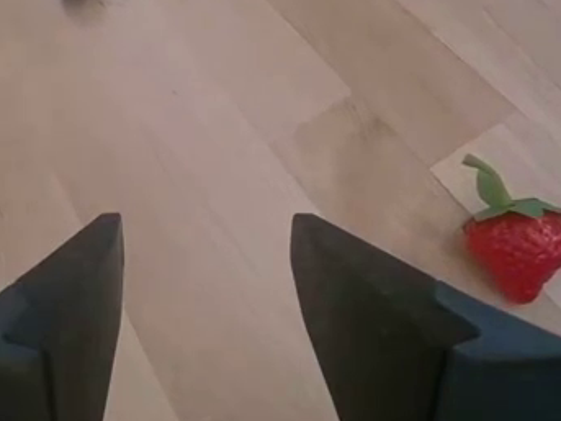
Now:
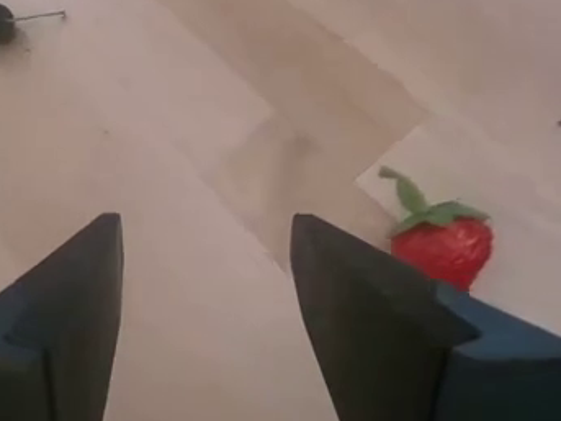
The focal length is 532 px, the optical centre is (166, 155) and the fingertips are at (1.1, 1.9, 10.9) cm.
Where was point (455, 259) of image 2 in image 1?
[538, 254]
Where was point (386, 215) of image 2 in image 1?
[460, 205]
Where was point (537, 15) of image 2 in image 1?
out of view
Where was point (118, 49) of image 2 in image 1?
[195, 13]
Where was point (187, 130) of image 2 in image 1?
[258, 100]
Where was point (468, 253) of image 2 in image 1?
[552, 249]
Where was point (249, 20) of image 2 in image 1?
[333, 0]
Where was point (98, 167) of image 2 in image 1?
[166, 127]
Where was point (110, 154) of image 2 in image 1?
[178, 115]
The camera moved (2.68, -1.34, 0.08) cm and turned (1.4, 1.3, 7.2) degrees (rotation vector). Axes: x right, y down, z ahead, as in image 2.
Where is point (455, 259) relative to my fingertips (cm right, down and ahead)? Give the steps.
In image 1: (538, 254)
Lens distortion: small
Corrected for the turn = (538, 254) rotated by (-1.4, -1.3, -7.2) degrees = (532, 220)
Shift in x = 532 - 455 = 77 px
Pixels from centre = 532 - 166 = 366 px
Depth = (focal length · move right - pixels from centre · move ahead) / shift = (532 · 2.68 - 366 · 0.08) / 77 = (1425.76 - 29.28) / 77 = 1396.48 / 77 = 18.1 cm
Right of the camera = (x - centre x) · depth / focal length = (455 - 166) · 18.1 / 532 = 9.8 cm
Down from the camera = (y - centre y) · depth / focal length = (259 - 155) · 18.1 / 532 = 3.5 cm
From the fingertips = (right, down, depth) - fingertips = (9.8, 3.5, 18.1) - (1.1, 1.9, 10.9) = (8.7, 1.6, 7.2) cm
Between the fingers? no
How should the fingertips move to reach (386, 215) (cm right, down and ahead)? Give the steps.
In image 1: (460, 205)
Lens distortion: small
Corrected for the turn = (460, 205) rotated by (-1.4, -1.3, -7.2) degrees = (450, 181)
Shift in x = 450 - 386 = 64 px
Pixels from centre = 450 - 166 = 284 px
Depth = (focal length · move right - pixels from centre · move ahead) / shift = (532 · 2.68 - 284 · 0.08) / 64 = (1425.76 - 22.72) / 64 = 1403.04 / 64 = 21.9 cm
Right of the camera = (x - centre x) · depth / focal length = (386 - 166) · 21.9 / 532 = 9.1 cm
Down from the camera = (y - centre y) · depth / focal length = (215 - 155) · 21.9 / 532 = 2.5 cm
From the fingertips = (right, down, depth) - fingertips = (9.1, 2.5, 21.9) - (1.1, 1.9, 10.9) = (8.0, 0.6, 11.0) cm
Between the fingers? no
